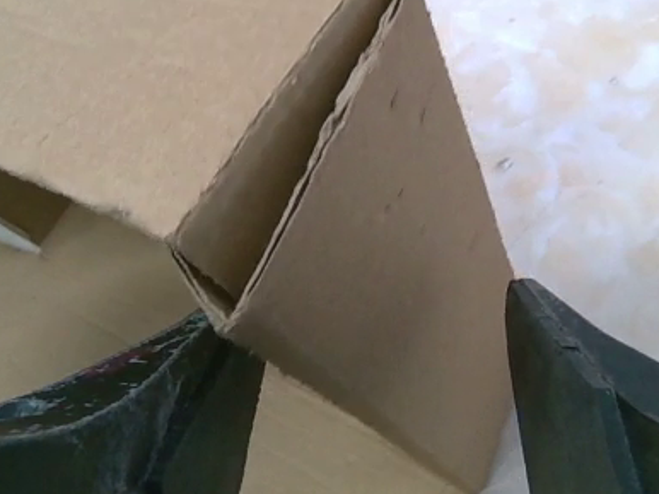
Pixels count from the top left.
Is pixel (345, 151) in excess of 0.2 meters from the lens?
no

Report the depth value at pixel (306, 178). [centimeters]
9.7 centimeters

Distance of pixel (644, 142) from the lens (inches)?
10.3 inches

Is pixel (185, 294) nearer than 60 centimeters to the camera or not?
yes

